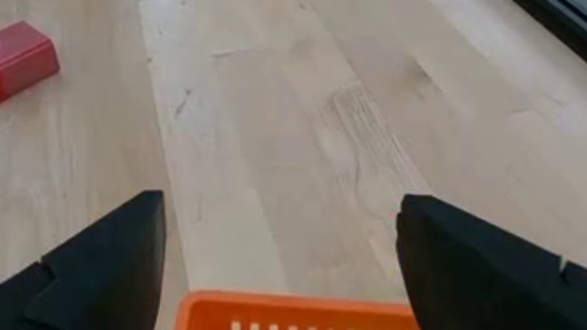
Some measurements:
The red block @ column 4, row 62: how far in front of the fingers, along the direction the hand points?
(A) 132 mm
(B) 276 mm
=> B
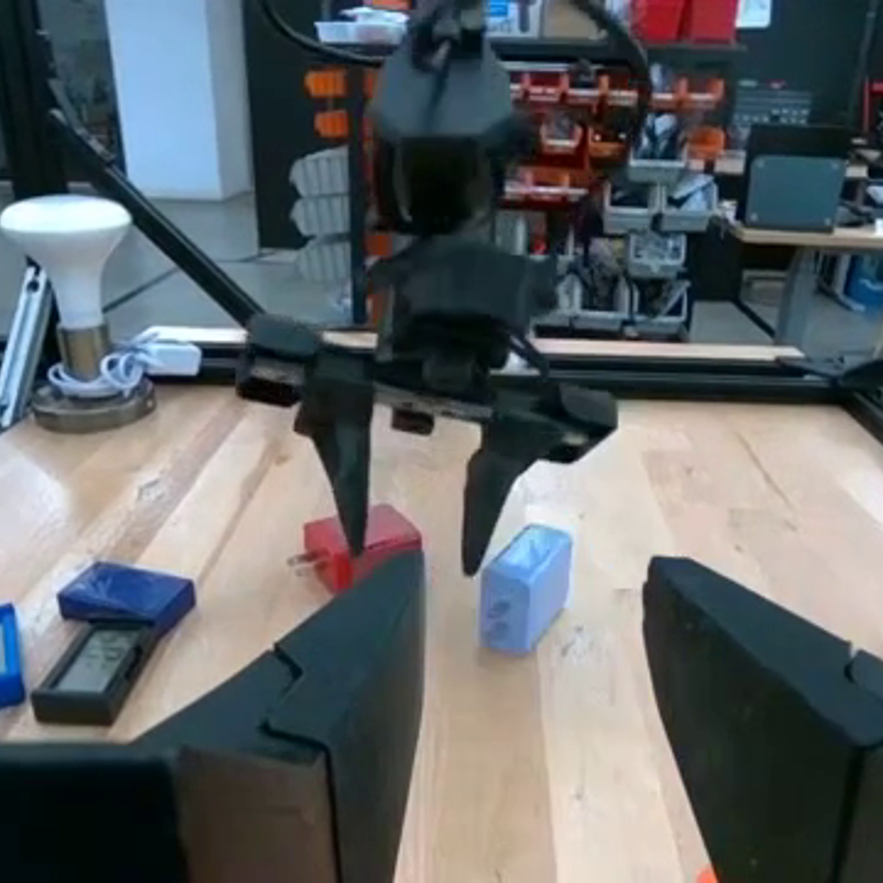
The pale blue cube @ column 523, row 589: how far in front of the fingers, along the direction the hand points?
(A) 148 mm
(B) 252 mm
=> B
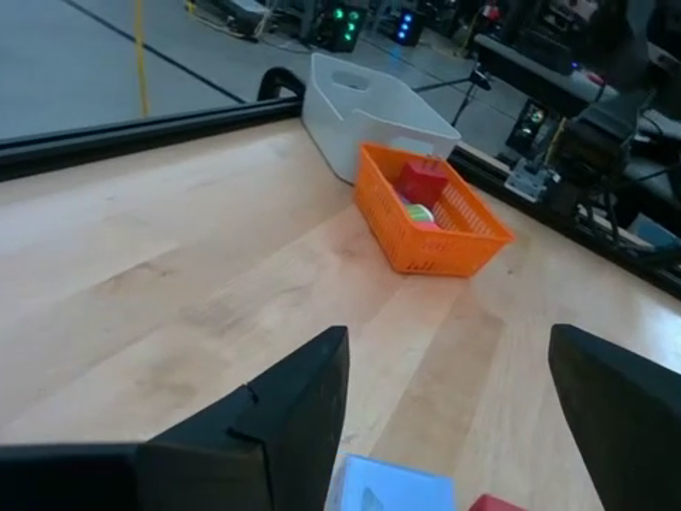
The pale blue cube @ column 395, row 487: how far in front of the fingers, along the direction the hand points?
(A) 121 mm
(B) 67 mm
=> B
